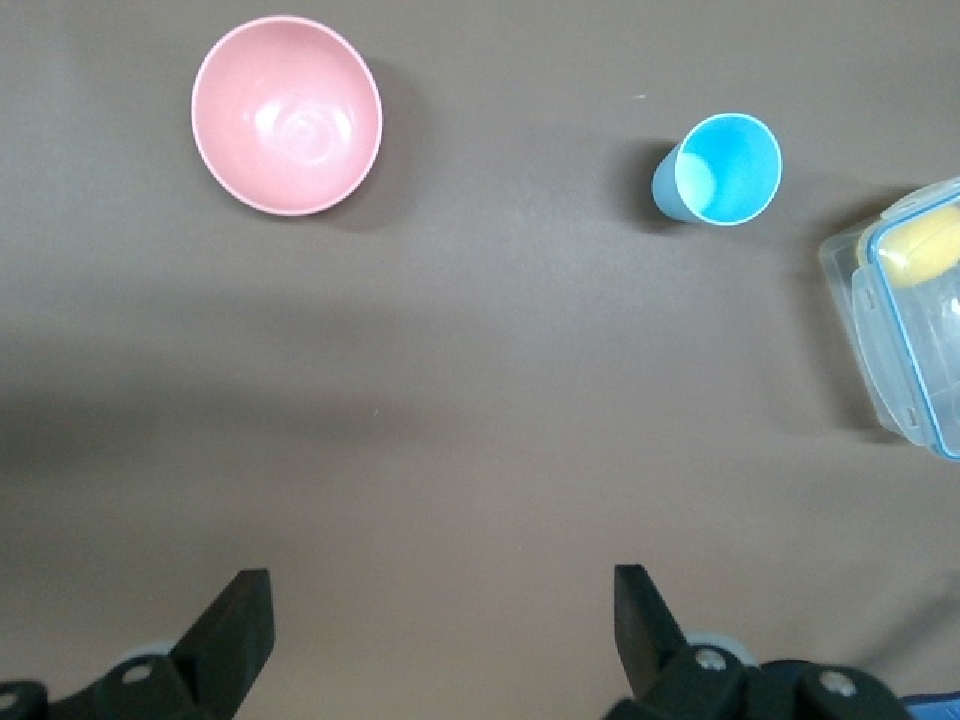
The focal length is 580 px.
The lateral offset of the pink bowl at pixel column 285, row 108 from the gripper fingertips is 14 centimeters to the left.
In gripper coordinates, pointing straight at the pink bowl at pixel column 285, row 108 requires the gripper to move up.
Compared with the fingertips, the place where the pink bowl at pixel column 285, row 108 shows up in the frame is higher.
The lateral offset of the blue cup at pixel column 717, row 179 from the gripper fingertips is 21 centimeters to the right.
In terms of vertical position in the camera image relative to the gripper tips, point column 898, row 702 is further down.
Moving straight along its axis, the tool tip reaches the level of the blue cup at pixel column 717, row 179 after 33 centimeters.
